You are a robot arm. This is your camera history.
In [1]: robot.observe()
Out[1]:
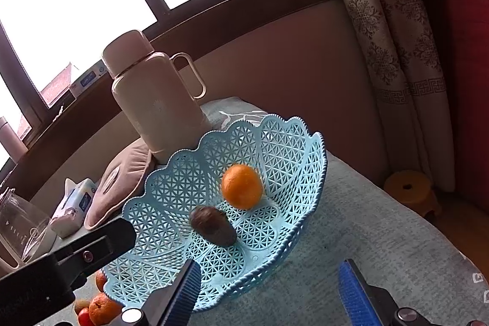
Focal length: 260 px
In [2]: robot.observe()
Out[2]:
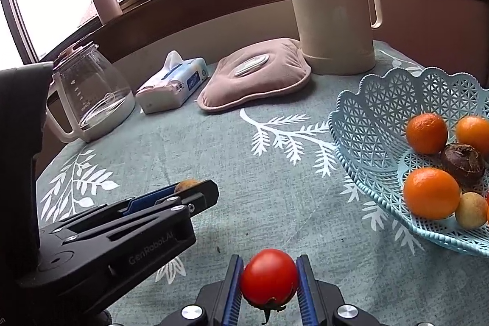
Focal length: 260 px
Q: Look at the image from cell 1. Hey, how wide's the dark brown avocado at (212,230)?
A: roughly 0.027 meters
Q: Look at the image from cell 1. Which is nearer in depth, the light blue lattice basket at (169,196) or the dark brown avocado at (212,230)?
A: The dark brown avocado is closer.
